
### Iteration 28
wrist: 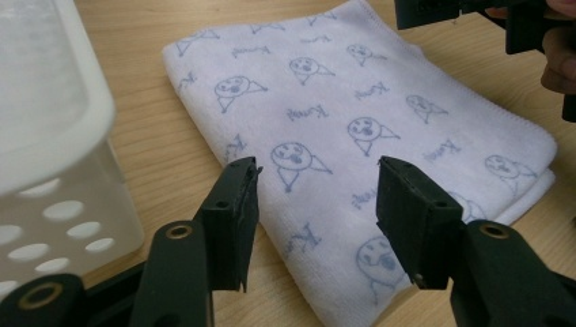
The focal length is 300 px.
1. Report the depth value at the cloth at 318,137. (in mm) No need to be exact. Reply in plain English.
I'd say 158 millimeters.
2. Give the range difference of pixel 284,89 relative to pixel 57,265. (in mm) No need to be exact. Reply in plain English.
My estimate is 66 millimeters.
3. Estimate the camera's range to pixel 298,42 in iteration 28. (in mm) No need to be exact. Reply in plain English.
I'd estimate 210 millimeters.

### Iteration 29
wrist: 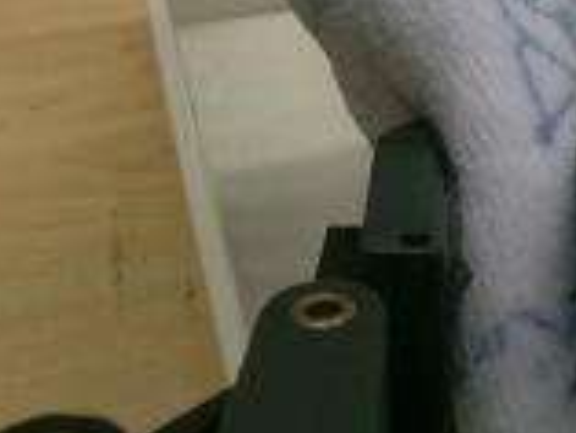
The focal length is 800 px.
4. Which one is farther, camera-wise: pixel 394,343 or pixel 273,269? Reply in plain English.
My answer is pixel 273,269.
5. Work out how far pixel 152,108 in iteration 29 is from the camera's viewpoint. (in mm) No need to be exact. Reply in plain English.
309 millimeters, roughly.
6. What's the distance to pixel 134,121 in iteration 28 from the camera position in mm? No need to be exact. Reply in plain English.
Around 175 millimeters.
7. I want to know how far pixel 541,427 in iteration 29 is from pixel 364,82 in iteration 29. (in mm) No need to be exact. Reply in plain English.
The distance is about 48 millimeters.
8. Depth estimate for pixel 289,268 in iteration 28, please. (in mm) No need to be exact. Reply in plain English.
Around 127 millimeters.
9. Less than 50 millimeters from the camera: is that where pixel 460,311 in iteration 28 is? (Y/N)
N
